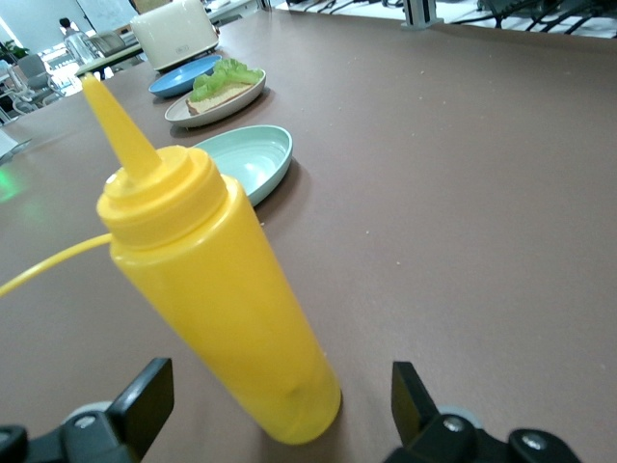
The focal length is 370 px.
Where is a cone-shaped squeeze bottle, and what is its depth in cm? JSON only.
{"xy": [189, 243], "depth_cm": 10.4}
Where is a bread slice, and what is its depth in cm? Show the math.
Location: (234, 89)
Edge pixels: (188, 108), (252, 84)
Apparent size = √((252 − 188)² + (108 − 84)²) = 68 px
True size ≈ 12.5 cm
Depth = focal length × true size ÷ apparent size = 370 × 12.5 ÷ 68 = 68.0 cm
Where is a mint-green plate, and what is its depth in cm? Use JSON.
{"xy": [254, 154], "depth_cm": 45.6}
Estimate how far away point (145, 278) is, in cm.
11.0
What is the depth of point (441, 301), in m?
0.225
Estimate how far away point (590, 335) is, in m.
0.183
